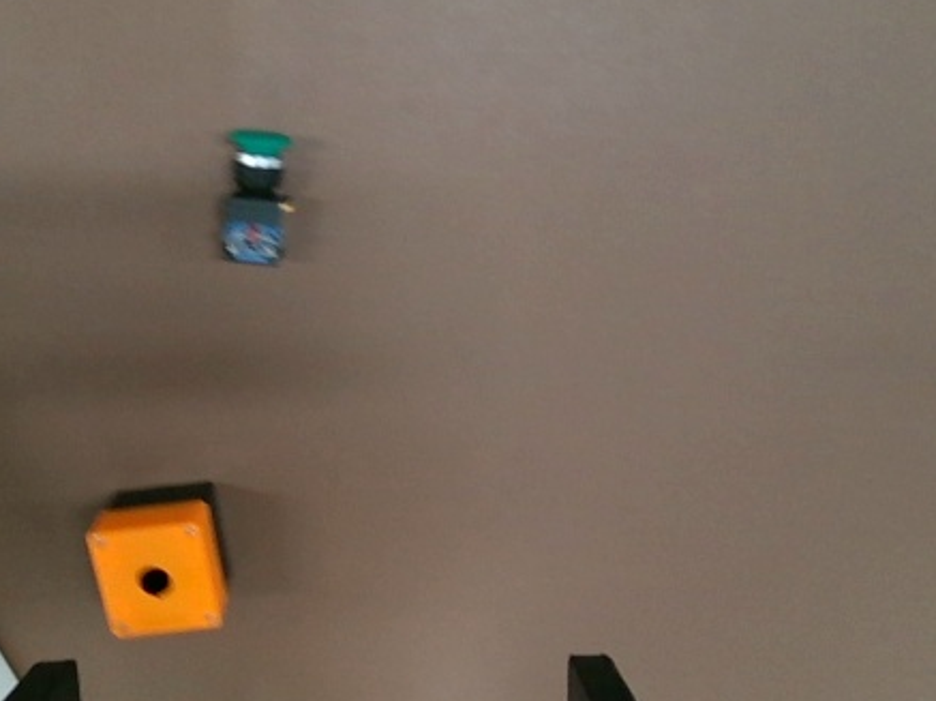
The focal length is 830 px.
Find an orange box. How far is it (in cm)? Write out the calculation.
Position in the image: (157, 558)
Edge pixels: (146, 489), (168, 631)
Span in the image = sqrt((168 - 146)^2 + (631 - 489)^2) = 144 px
Actual span ≈ 9.9 cm
Distance = focal length * actual span / span in the image = 830 * 9.9 / 144 = 57.1 cm
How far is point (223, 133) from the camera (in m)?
0.51
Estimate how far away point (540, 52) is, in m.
0.50
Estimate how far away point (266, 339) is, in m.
0.55
